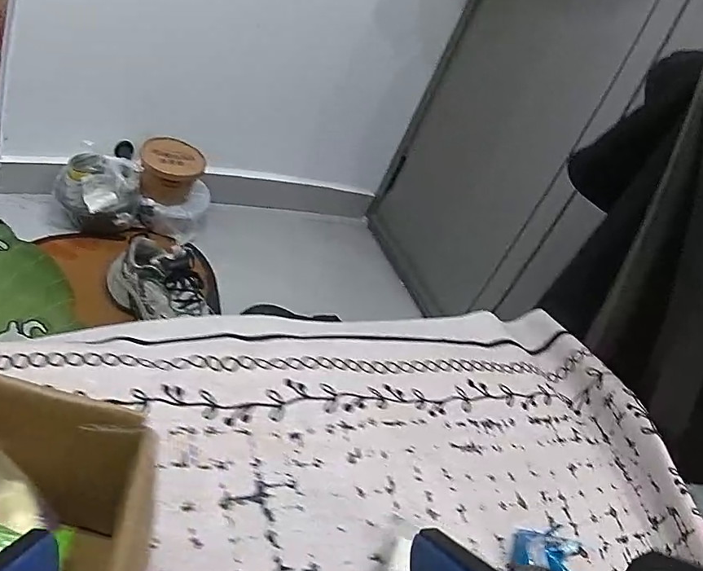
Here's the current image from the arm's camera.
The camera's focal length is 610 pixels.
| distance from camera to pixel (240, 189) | 139.6 cm |
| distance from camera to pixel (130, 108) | 118.4 cm |
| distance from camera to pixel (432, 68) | 137.9 cm |
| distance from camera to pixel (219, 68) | 120.3 cm |
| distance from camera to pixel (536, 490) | 38.3 cm |
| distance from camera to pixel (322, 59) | 126.9 cm |
